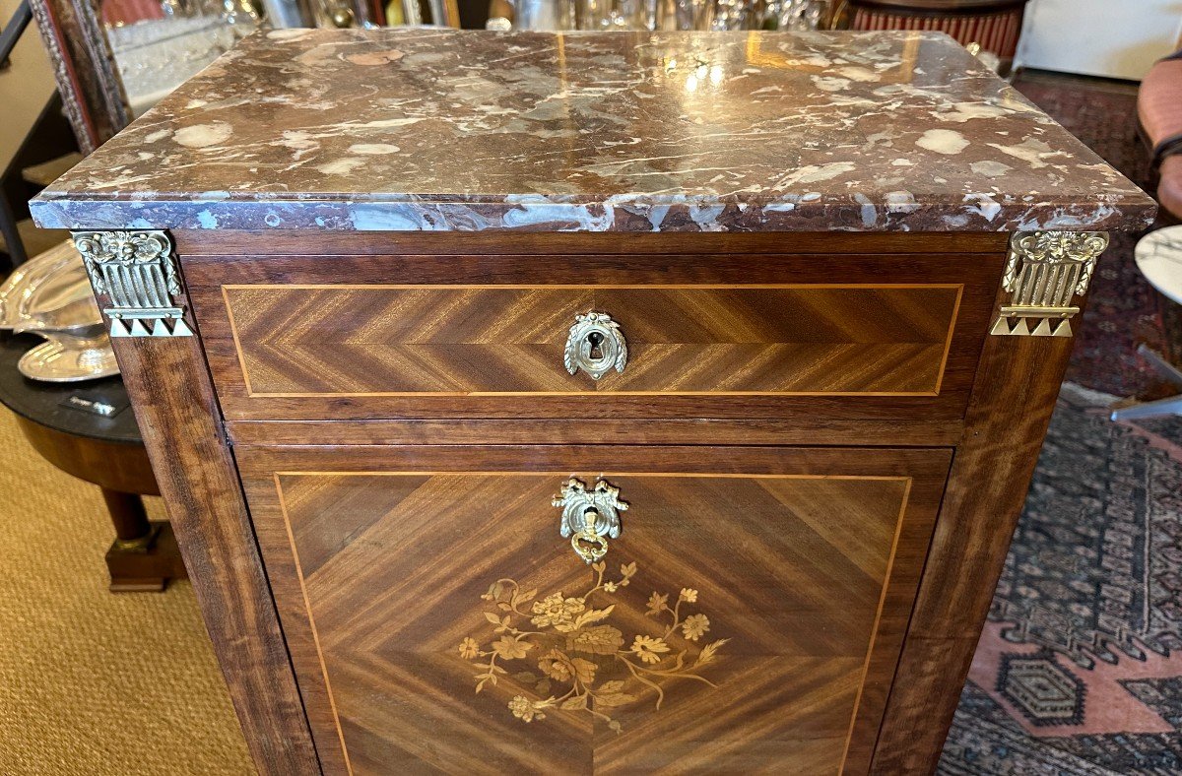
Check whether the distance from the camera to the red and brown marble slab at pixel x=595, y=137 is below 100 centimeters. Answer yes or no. Yes
